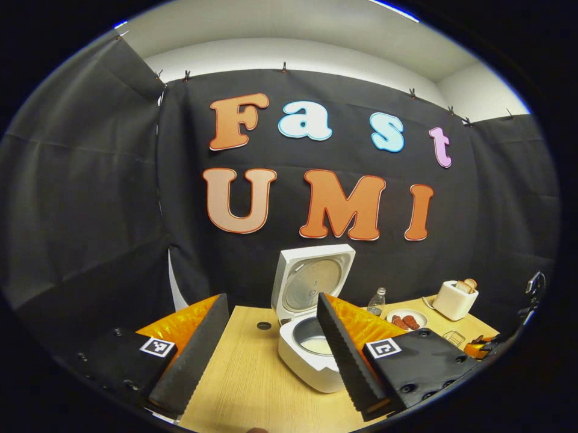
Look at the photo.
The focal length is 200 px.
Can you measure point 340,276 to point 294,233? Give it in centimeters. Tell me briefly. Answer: Close to 31.4 cm.
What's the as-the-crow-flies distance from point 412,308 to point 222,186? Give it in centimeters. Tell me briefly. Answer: Straight line: 111.2 cm.
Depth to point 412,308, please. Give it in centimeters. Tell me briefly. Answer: About 69.3 cm.
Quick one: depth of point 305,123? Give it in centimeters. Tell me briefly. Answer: Point 305,123 sits about 72.9 cm away.
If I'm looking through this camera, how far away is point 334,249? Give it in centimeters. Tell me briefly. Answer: 48.0 cm from the camera.
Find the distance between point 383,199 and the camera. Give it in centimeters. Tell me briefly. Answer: Around 75.6 cm.
